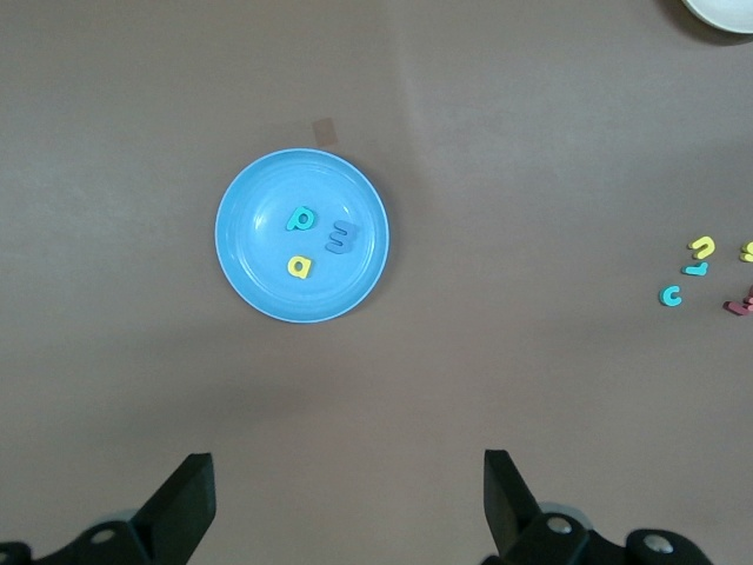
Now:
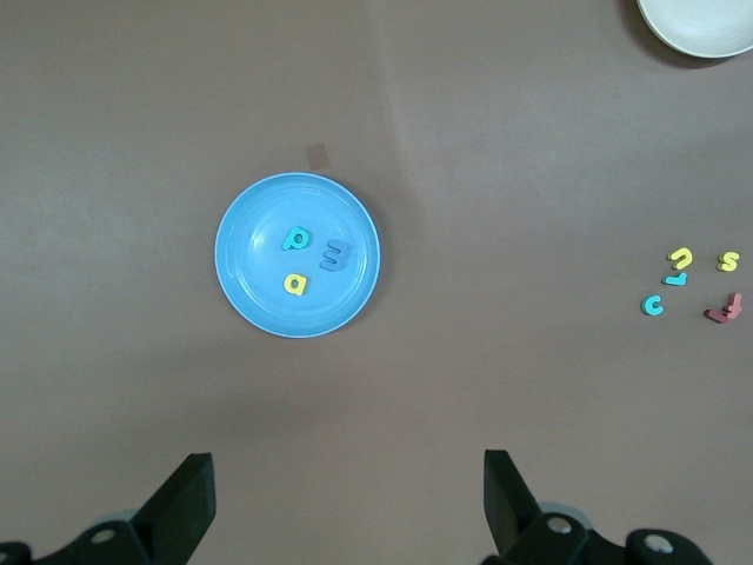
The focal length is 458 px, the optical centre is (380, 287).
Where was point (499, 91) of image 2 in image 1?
[518, 66]
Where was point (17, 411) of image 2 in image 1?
[7, 393]
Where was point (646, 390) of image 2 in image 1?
[660, 383]
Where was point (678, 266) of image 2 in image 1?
[699, 255]
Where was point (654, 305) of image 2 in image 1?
[673, 296]
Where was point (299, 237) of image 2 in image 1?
[304, 217]
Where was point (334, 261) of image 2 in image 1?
[340, 244]
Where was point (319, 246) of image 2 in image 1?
[325, 227]
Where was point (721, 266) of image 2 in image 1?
[744, 256]
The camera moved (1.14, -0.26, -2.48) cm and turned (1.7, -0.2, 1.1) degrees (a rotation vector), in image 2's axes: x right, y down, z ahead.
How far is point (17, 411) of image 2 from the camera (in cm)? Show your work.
Same point in image 1: (7, 393)
Lens distortion: small
Without the rotation = (7, 393) rotated by (-1.7, 0.2, -1.1) degrees = (9, 414)
Disparity in x = 9 - 17 = -8 px, too small to triangulate
Estimated depth: about 58.6 cm
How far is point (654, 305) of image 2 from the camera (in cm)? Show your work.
Same point in image 1: (673, 296)
Lens distortion: small
Without the rotation = (673, 296) rotated by (-1.7, 0.2, -1.1) degrees = (676, 304)
Disparity in x = 676 - 654 = 22 px
Pixels from centre = 676 - 380 = 296 px
Depth = (focal length * move right - pixels from centre * move ahead) / disparity = (458 * 1.14 - 296 * (-2.48)) / 22 = (522.12 - (-734.08)) / 22 = 1256.2 / 22 = 57.1 cm
